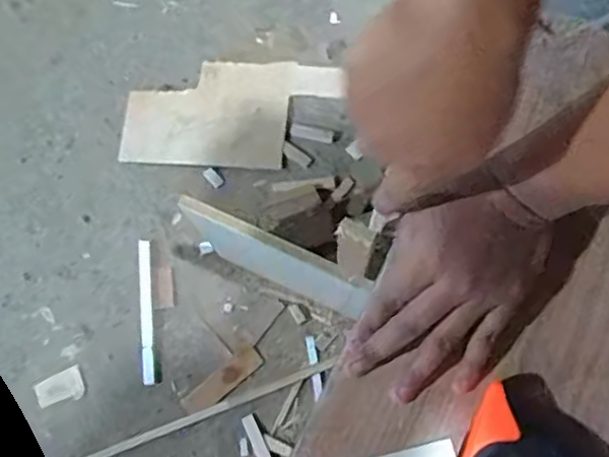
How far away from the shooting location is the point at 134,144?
4.142ft

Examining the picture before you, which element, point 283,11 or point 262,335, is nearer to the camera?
point 262,335

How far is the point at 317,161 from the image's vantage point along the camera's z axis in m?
1.239

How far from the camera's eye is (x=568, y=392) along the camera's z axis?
42.5 cm

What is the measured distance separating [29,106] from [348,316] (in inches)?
30.66

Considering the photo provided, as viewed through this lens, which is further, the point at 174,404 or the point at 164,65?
the point at 164,65

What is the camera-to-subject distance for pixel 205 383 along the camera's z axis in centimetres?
114.9

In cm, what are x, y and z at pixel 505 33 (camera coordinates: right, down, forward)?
(7.9, -7.6, 24.6)

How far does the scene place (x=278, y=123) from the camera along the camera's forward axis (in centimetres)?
126.6

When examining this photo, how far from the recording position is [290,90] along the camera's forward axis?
1279mm

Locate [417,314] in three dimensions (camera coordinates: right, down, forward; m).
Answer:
(0.073, 0.056, 0.410)

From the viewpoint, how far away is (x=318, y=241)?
1.183m

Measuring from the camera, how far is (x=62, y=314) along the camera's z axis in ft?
3.892

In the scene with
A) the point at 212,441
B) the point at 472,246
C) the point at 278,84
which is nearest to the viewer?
the point at 472,246

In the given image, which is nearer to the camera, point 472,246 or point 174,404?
point 472,246

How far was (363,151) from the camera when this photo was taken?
4.168 feet

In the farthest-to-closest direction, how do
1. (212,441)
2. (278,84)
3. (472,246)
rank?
1. (278,84)
2. (212,441)
3. (472,246)

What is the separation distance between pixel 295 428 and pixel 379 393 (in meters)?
0.727

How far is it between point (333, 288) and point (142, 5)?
72.5 centimetres

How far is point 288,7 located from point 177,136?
36.4cm

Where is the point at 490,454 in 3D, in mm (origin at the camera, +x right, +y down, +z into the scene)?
(118, 143, 399)

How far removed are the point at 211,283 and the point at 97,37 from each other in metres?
0.586

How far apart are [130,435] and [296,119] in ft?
2.203
